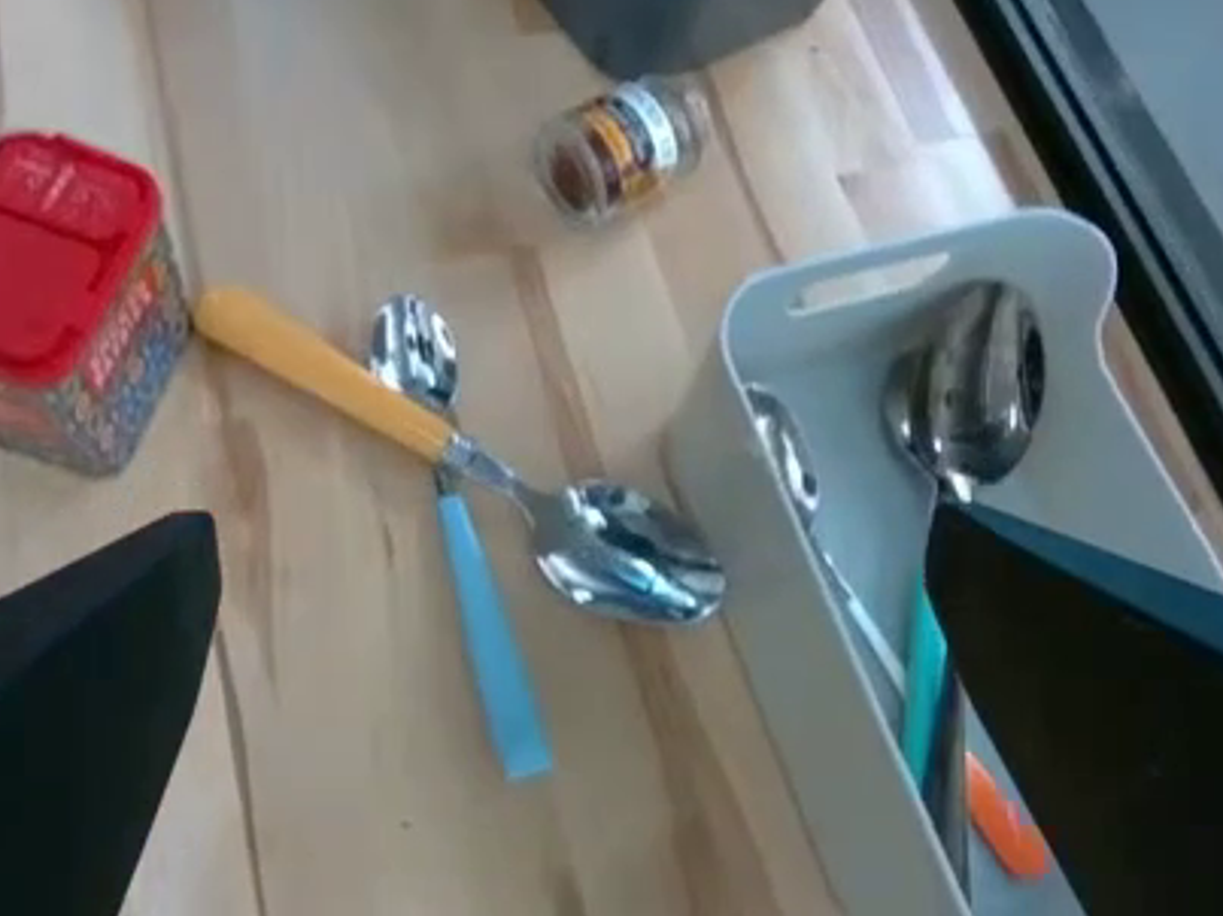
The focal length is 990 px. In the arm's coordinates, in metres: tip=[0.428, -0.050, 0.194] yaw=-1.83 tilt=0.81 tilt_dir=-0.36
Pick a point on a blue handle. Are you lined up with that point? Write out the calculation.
Blue handle: pixel (505, 690)
Spot straight below the gripper: (473, 752)
Offset right in the image ≈ 0.008 m
Offset up in the image ≈ 0.017 m
Image right, in the arm's axes = (cos(yaw), sin(yaw)) = (cos(-1.83), sin(-1.83)) = (-0.256, -0.967)
Image up, in the arm's axes = (-sin(yaw), cos(yaw)) = (0.967, -0.256)
Move = offset right × image right + offset up × image up = 0.008 × (-0.256, -0.967) + 0.017 × (0.967, -0.256) = (0.014, -0.012) m
Goal = tip + move = (0.428, -0.050) + (0.014, -0.012) = (0.442, -0.062) m
Distance to move = √(0.014² + (-0.012)²) = 0.018 m
Lined up (within 0.02 m)? 0.018 < 0.02, so yes
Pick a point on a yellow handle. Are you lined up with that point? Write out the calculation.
Yellow handle: pixel (244, 323)
Spot straight below the gripper: (473, 752)
Offset right in the image ≈ -0.078 m
Offset up in the image ≈ 0.128 m
Image right, in the arm's axes = (cos(yaw), sin(yaw)) = (cos(-1.83), sin(-1.83)) = (-0.256, -0.967)
Image up, in the arm's axes = (-sin(yaw), cos(yaw)) = (0.967, -0.256)
Move = offset right × image right + offset up × image up = -0.078 × (-0.256, -0.967) + 0.128 × (0.967, -0.256) = (0.144, 0.043) m
Goal = tip + move = (0.428, -0.050) + (0.144, 0.043) = (0.572, -0.007) m
Distance to move = √(0.144² + 0.043²) = 0.150 m
Lined up (within 0.02 m)? 0.150 ≥ 0.02, so no
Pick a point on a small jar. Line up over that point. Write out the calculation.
Small jar: pixel (620, 144)
Spot straight below the gripper: (473, 752)
Offset right in the image ≈ 0.044 m
Offset up in the image ≈ 0.193 m
Image right, in the arm's axes = (cos(yaw), sin(yaw)) = (cos(-1.83), sin(-1.83)) = (-0.256, -0.967)
Image up, in the arm's axes = (-sin(yaw), cos(yaw)) = (0.967, -0.256)
Move = offset right × image right + offset up × image up = 0.044 × (-0.256, -0.967) + 0.193 × (0.967, -0.256) = (0.175, -0.092) m
Goal = tip + move = (0.428, -0.050) + (0.175, -0.092) = (0.603, -0.142) m
Distance to move = √(0.175² + (-0.092)²) = 0.198 m
Lined up before moving (within 0.02 m)? 0.198 ≥ 0.02, so no
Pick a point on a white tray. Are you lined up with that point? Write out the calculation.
White tray: pixel (1087, 489)
Spot straight below the gripper: (473, 752)
Offset right in the image ≈ 0.200 m
Offset up in the image ≈ 0.081 m
Image right, in the arm's axes = (cos(yaw), sin(yaw)) = (cos(-1.83), sin(-1.83)) = (-0.256, -0.967)
Image up, in the arm's axes = (-sin(yaw), cos(yaw)) = (0.967, -0.256)
Move = offset right × image right + offset up × image up = 0.200 × (-0.256, -0.967) + 0.081 × (0.967, -0.256) = (0.027, -0.214) m
Goal = tip + move = (0.428, -0.050) + (0.027, -0.214) = (0.455, -0.264) m
Distance to move = √(0.027² + (-0.214)²) = 0.216 m
Lined up (within 0.02 m)? 0.216 ≥ 0.02, so no
